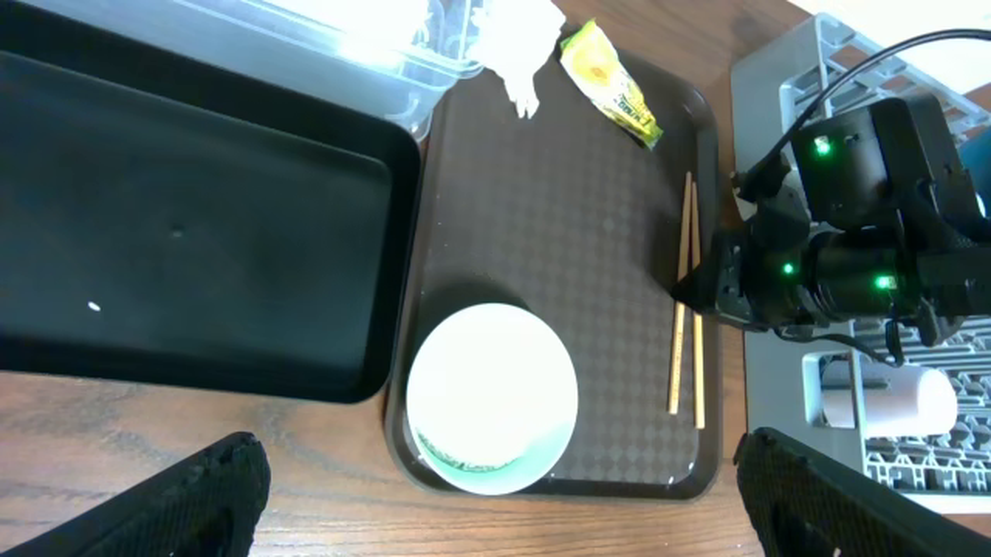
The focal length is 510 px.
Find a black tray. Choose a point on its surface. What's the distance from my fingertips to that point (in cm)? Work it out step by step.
Where the fingertips would meet: at (495, 456), depth ≈ 9.5 cm
Black tray: at (211, 195), depth ≈ 31.5 cm
Forward = object depth - fingertip depth = 31.5 - 9.5 = 22.0 cm
Right of the fingertips ≈ -18.1 cm
Down from the fingertips ≈ -8.6 cm
Distance = √(forward² + right² + down²) = √(22.0² + (-18.1)² + (-8.6)²) = 29.8 cm
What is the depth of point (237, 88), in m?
0.310
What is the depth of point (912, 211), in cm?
26.2
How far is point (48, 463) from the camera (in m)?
0.256
